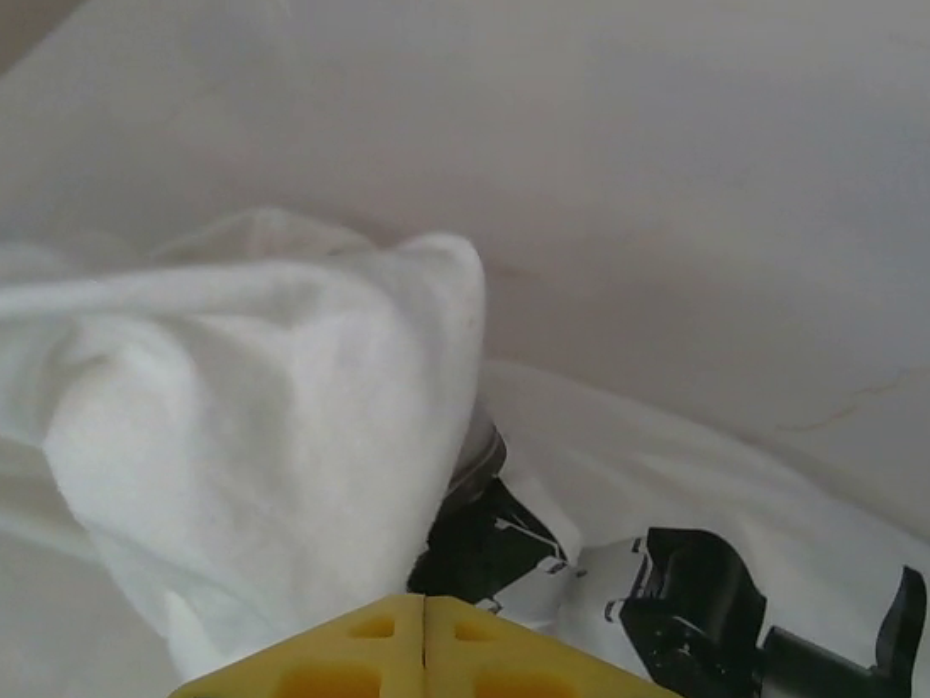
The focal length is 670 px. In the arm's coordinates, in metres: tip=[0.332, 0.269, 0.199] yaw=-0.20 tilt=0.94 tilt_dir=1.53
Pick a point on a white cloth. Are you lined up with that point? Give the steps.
White cloth: at (243, 415)
Where the gripper would land, going straight down: (524, 685)
Offset right in the image ≈ -0.045 m
Offset up in the image ≈ 0.047 m
Image right, in the arm's axes = (cos(yaw), sin(yaw)) = (cos(-0.20), sin(-0.20)) = (0.980, -0.199)
Image up, in the arm's axes = (-sin(yaw), cos(yaw)) = (0.199, 0.980)
Move = offset right * image right + offset up * image up = -0.045 * (0.980, -0.199) + 0.047 * (0.199, 0.980) = (-0.035, 0.055) m
New position = tip + move = (0.332, 0.269) + (-0.035, 0.055) = (0.297, 0.324) m
Length of the move = sqrt((-0.035)^2 + 0.055^2) = 0.065 m
Lined up (within 0.02 m)? 0.065 >= 0.02, so no
